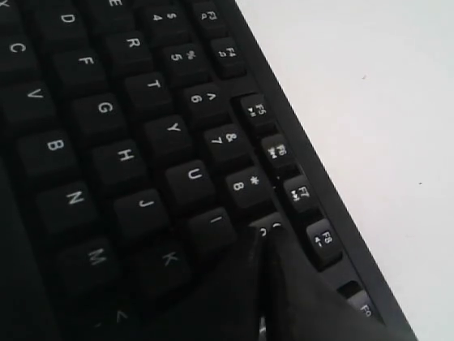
### State the distance between the gripper fingertips and the keyboard at (x=156, y=141). Report lengths in metres.
0.059 m

